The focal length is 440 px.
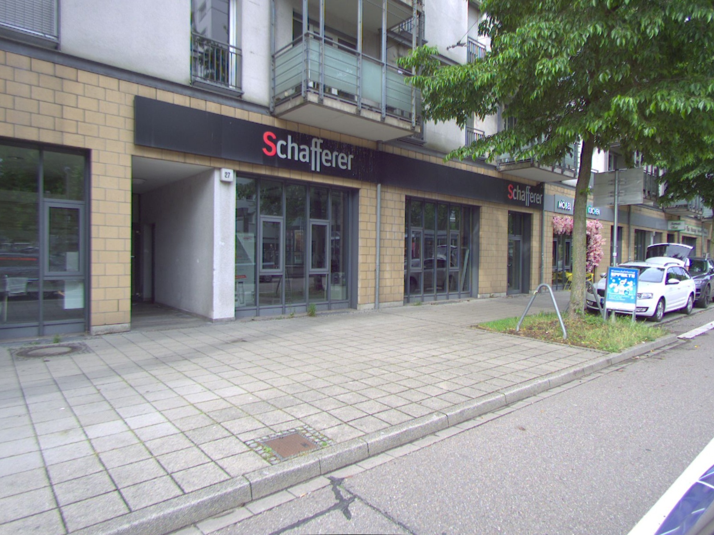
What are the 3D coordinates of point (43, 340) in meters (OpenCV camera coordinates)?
(-4.86, 1.09, 6.85)

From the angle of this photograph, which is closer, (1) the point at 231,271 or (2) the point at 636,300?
(1) the point at 231,271

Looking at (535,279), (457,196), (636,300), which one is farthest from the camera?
(535,279)

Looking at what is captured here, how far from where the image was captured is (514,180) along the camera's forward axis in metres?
15.5

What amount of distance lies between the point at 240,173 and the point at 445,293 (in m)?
7.51

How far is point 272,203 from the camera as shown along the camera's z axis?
1705 cm

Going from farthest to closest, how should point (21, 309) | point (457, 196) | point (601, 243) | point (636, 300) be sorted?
point (601, 243) → point (457, 196) → point (636, 300) → point (21, 309)

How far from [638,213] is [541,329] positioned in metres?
19.5

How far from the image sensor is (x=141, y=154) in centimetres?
770

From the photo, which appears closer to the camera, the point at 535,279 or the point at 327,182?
the point at 327,182

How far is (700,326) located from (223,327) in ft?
35.5

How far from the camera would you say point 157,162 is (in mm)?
8252

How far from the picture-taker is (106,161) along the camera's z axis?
290 inches

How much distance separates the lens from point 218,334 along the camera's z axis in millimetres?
7619

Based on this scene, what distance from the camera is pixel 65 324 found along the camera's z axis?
737 centimetres

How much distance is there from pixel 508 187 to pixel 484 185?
1535 millimetres

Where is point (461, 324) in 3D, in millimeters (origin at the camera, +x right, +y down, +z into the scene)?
(2174, 1145, 9218)

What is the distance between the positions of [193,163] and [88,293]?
2.87 meters

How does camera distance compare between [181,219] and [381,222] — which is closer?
[181,219]

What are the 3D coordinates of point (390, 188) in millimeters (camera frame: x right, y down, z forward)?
(874, -2011, 11667)

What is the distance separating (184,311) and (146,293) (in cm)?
334

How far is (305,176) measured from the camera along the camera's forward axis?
391 inches

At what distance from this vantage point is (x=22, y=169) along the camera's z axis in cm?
914
